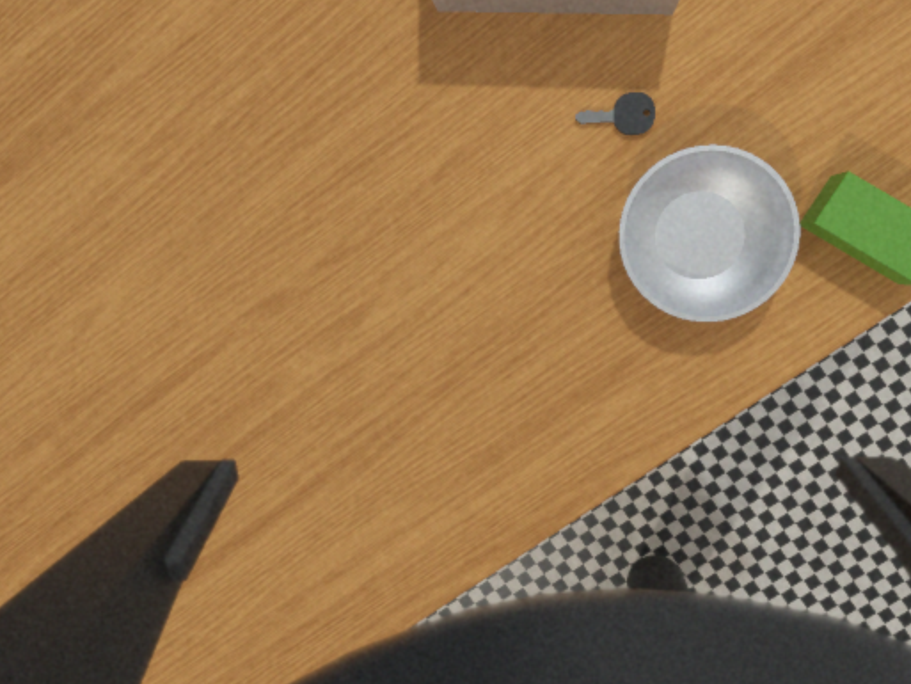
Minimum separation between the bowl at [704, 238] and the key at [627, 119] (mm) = 24 millimetres
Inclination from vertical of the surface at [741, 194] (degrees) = 61°
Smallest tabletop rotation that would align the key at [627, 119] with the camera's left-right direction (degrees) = 3°
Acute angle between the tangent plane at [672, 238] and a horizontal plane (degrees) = 0°
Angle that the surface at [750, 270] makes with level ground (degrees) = 33°
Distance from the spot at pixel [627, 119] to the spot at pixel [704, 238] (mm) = 78 millimetres
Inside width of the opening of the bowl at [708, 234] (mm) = 87 millimetres
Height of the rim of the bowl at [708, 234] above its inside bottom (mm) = 22 millimetres
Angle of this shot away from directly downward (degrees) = 12°
